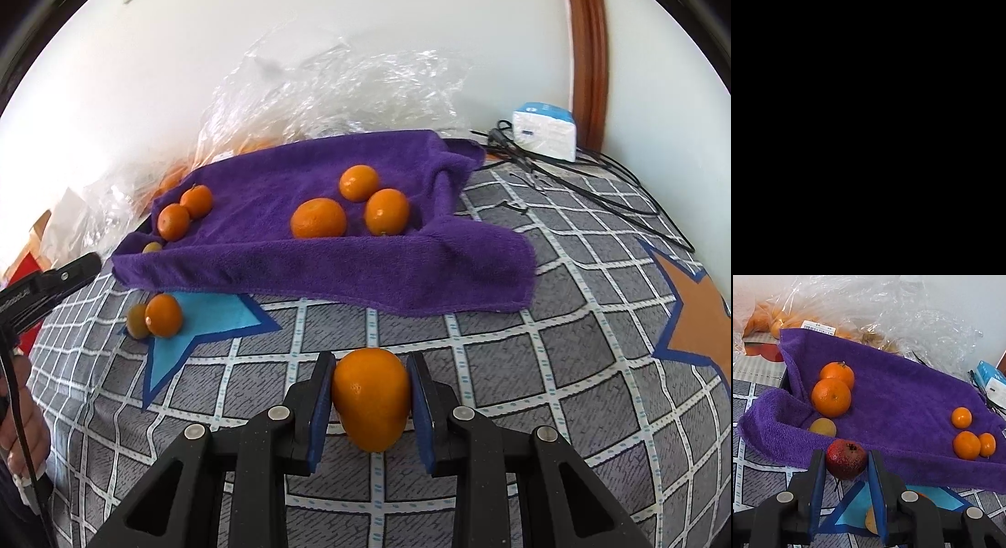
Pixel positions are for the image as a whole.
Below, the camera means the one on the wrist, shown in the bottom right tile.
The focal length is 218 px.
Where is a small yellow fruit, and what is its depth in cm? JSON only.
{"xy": [822, 427], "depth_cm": 18.9}
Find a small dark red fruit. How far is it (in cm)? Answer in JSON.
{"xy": [845, 459], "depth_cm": 11.1}
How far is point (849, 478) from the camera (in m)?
0.114
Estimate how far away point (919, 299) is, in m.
0.403
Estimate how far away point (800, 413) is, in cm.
20.5
